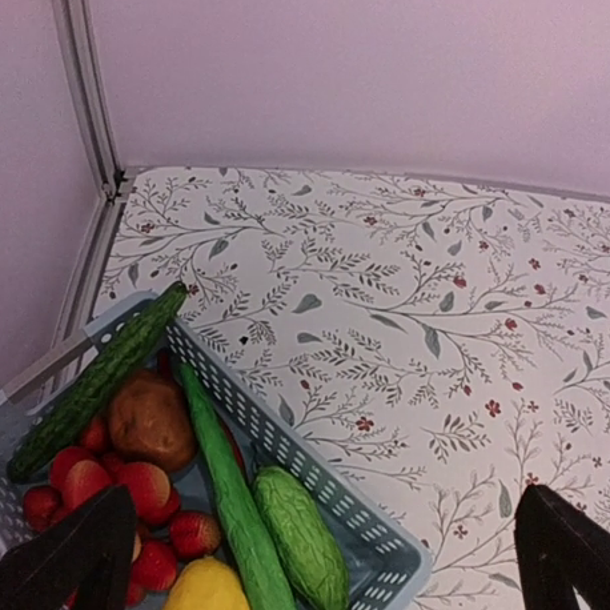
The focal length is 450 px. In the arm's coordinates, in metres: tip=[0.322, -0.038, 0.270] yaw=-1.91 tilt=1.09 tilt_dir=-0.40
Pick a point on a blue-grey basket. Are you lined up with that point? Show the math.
Blue-grey basket: pixel (388, 564)
Spot straight below the gripper: (284, 557)
Gap right in the image ≈ 0.079 m
Gap up in the image ≈ -0.005 m
Image right, in the arm's axes = (cos(yaw), sin(yaw)) = (cos(-1.91), sin(-1.91)) = (-0.333, -0.943)
Image up, in the arm's axes = (-sin(yaw), cos(yaw)) = (0.943, -0.333)
Move = gap right × image right + gap up × image up = 0.079 × (-0.333, -0.943) + (-0.005) × (0.943, -0.333) = (-0.031, -0.073) m
Target = tip + move = (0.322, -0.038) + (-0.031, -0.073) = (0.291, -0.111) m
Length of the move = √((-0.031)² + (-0.073)²) = 0.079 m
Lined up (within 0.02 m)? 0.079 ≥ 0.02, so no
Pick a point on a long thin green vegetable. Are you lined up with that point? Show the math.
Long thin green vegetable: pixel (264, 578)
Spot straight below the gripper: (284, 557)
Gap right in the image ≈ -0.013 m
Gap up in the image ≈ -0.016 m
Image right, in the arm's axes = (cos(yaw), sin(yaw)) = (cos(-1.91), sin(-1.91)) = (-0.333, -0.943)
Image up, in the arm's axes = (-sin(yaw), cos(yaw)) = (0.943, -0.333)
Move = gap right × image right + gap up × image up = -0.013 × (-0.333, -0.943) + (-0.016) × (0.943, -0.333) = (-0.011, 0.018) m
Target = tip + move = (0.322, -0.038) + (-0.011, 0.018) = (0.311, -0.020) m
Length of the move = √((-0.011)² + 0.018²) = 0.021 m
Lined up (within 0.02 m)? 0.021 ≥ 0.02, so no
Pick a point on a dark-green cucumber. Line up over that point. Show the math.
Dark-green cucumber: pixel (133, 344)
Spot straight below the gripper: (284, 557)
Gap right in the image ≈ -0.116 m
Gap up in the image ≈ 0.134 m
Image right, in the arm's axes = (cos(yaw), sin(yaw)) = (cos(-1.91), sin(-1.91)) = (-0.333, -0.943)
Image up, in the arm's axes = (-sin(yaw), cos(yaw)) = (0.943, -0.333)
Move = gap right × image right + gap up × image up = -0.116 × (-0.333, -0.943) + 0.134 × (0.943, -0.333) = (0.165, 0.065) m
Target = tip + move = (0.322, -0.038) + (0.165, 0.065) = (0.487, 0.027) m
Length of the move = √(0.165² + 0.065²) = 0.177 m
Lined up before the move (within 0.02 m)? 0.177 ≥ 0.02, so no
